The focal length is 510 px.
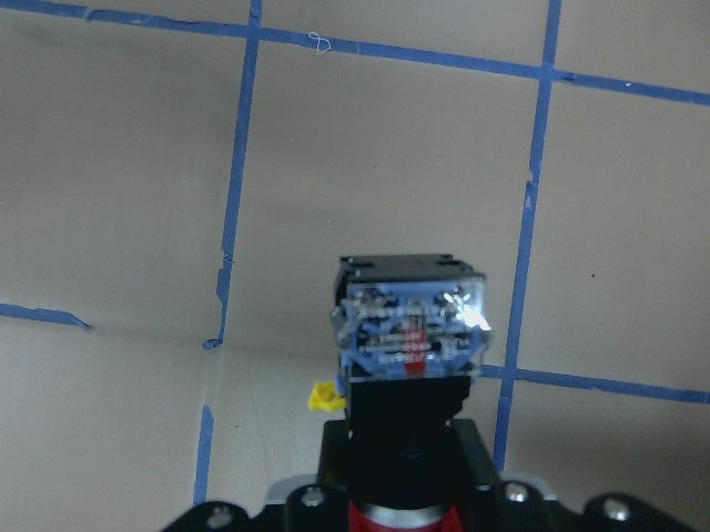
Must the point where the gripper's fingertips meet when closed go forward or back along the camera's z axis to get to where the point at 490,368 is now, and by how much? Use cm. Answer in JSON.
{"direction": "forward", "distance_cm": 26.1}

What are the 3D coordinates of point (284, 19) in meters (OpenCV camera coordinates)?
(-0.059, -0.200, 0.414)

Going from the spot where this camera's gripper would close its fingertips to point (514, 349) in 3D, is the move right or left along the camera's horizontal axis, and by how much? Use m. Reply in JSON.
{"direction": "right", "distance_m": 0.115}

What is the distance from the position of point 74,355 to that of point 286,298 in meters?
0.175

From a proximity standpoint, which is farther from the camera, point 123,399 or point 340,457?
point 123,399

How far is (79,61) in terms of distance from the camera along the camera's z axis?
41.0 cm

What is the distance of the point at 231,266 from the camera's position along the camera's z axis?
0.415 m

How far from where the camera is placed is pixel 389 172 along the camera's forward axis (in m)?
0.417

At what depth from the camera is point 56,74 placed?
16.12 inches

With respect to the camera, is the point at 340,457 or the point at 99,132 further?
the point at 99,132

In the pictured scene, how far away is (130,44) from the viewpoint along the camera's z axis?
1.348ft

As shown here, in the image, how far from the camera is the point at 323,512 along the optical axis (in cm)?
10.8

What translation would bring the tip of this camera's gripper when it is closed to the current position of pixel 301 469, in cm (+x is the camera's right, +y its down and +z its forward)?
(-5.9, 10.6, 25.8)

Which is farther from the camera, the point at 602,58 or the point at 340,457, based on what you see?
the point at 602,58

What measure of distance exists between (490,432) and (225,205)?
0.932ft

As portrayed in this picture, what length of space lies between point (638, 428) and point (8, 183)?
549mm

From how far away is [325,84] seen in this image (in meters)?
0.415

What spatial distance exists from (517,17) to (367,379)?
397 millimetres

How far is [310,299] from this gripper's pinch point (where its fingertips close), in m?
0.263

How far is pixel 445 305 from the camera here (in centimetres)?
12.0

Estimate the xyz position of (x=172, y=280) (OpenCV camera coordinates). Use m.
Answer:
(-0.149, 0.010, 0.414)

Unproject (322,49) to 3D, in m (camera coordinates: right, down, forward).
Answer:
(-0.029, -0.177, 0.415)

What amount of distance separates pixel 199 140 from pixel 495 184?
242 millimetres

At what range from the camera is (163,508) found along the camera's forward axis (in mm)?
415
